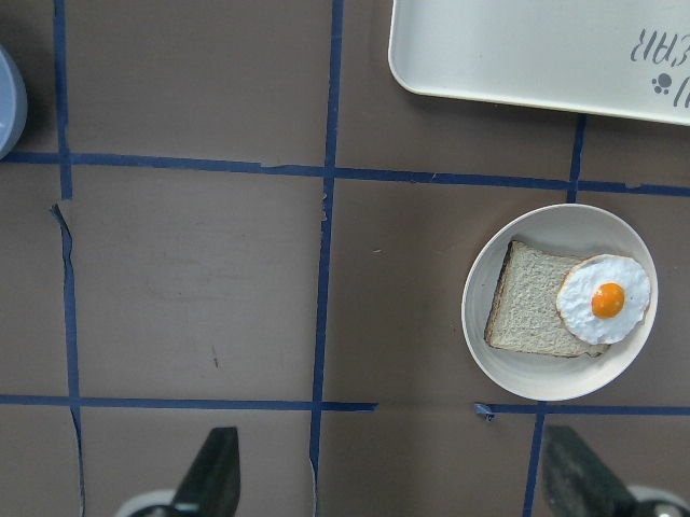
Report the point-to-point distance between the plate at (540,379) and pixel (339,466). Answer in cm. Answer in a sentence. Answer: I'd say 23.0 cm.
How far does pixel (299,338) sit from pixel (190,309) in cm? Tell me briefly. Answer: Around 11.0 cm, point to point.
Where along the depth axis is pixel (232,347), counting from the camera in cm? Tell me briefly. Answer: Maybe 49.9 cm.
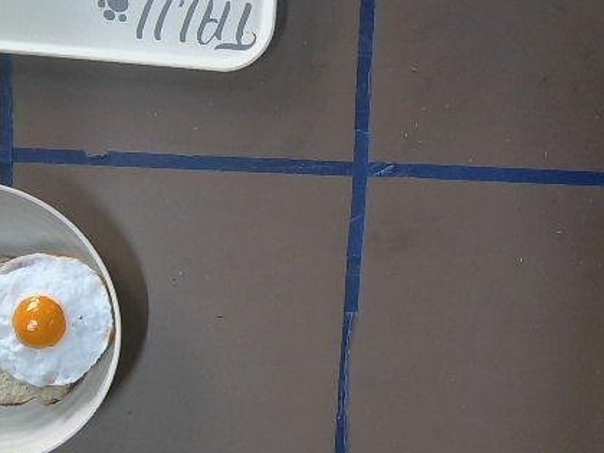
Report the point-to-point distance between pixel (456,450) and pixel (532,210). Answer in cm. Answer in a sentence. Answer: I'd say 18.2 cm.
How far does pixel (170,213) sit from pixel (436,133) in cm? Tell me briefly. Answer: Around 19.2 cm, point to point.
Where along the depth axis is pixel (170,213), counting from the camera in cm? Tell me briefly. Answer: Maybe 46.4 cm.
